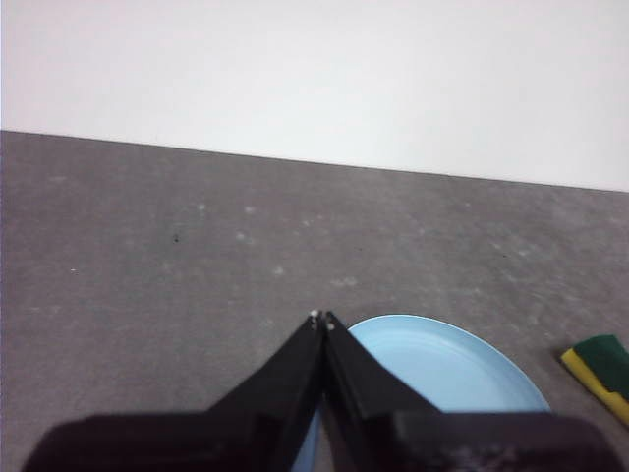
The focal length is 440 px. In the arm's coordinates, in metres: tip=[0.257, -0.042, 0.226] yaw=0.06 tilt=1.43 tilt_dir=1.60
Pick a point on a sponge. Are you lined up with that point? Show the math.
Sponge: at (601, 369)
Spot straight below the gripper: below the image
Error right in the image ≈ 0.315 m
Error up in the image ≈ 0.218 m
Image right, in the arm's axes = (cos(yaw), sin(yaw)) = (cos(0.06), sin(0.06)) = (0.998, 0.060)
Image up, in the arm's axes = (-sin(yaw), cos(yaw)) = (-0.060, 0.998)
Move = error right × image right + error up × image up = 0.315 × (0.998, 0.060) + 0.218 × (-0.060, 0.998) = (0.301, 0.236) m
Target = tip + move = (0.257, -0.042) + (0.301, 0.236) = (0.558, 0.194) m
Distance to move = √(0.301² + 0.236²) = 0.382 m
Lined up (within 0.02 m)? 0.382 ≥ 0.02, so no
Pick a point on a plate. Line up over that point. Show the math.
Plate: at (442, 367)
Spot straight below the gripper: below the image
Error right in the image ≈ 0.158 m
Error up in the image ≈ 0.214 m
Image right, in the arm's axes = (cos(yaw), sin(yaw)) = (cos(0.06), sin(0.06)) = (0.998, 0.060)
Image up, in the arm's axes = (-sin(yaw), cos(yaw)) = (-0.060, 0.998)
Move = error right × image right + error up × image up = 0.158 × (0.998, 0.060) + 0.214 × (-0.060, 0.998) = (0.145, 0.223) m
Target = tip + move = (0.257, -0.042) + (0.145, 0.223) = (0.402, 0.181) m
Distance to move = √(0.145² + 0.223²) = 0.266 m
Lined up before moving (within 0.02 m)? 0.266 ≥ 0.02, so no
